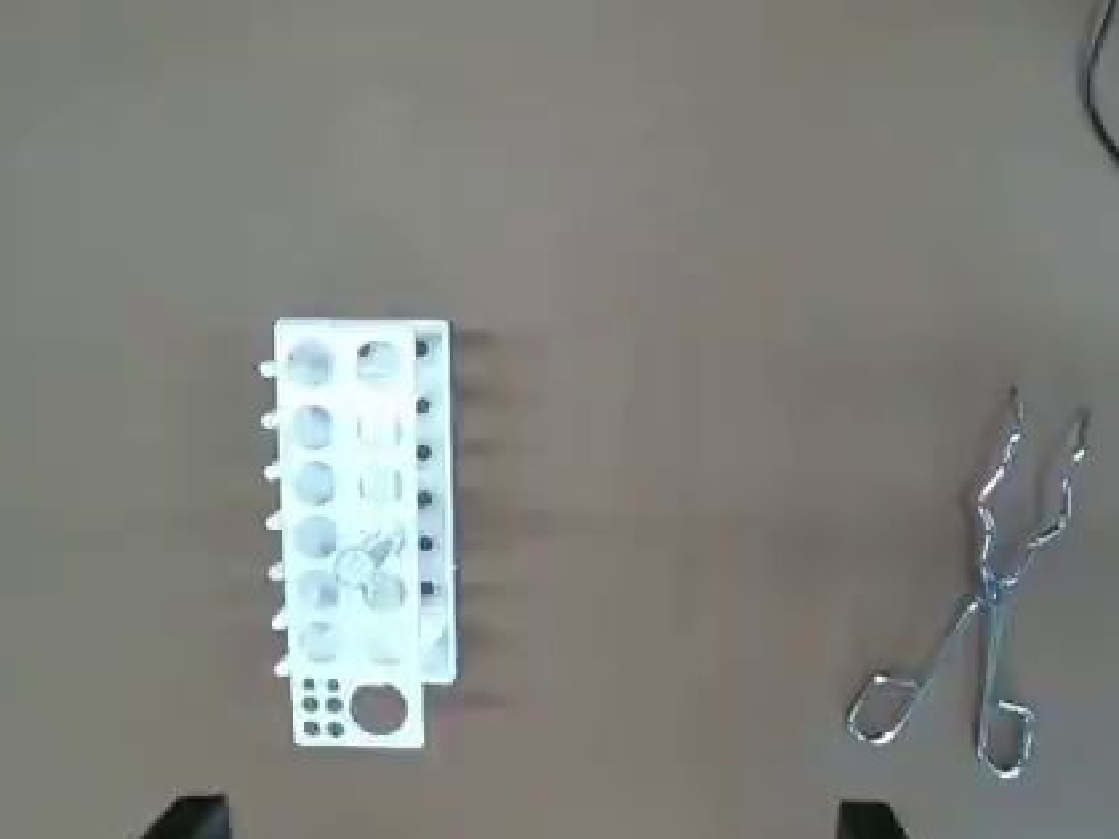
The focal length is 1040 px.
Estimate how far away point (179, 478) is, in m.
0.626
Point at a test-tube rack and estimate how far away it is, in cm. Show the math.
Pixel: (366, 531)
Endpoints: (355, 321), (369, 747)
Span in pixels = √((369 − 355)² + (747 − 321)²) = 426 px
Physical span ≈ 22.5 cm
Distance = focal length × physical span ÷ span in pixels = 1040 × 22.5 ÷ 426 = 54.9 cm
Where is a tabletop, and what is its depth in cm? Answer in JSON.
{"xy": [3, 94], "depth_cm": 58.7}
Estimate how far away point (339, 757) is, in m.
0.657
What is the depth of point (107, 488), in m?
0.630
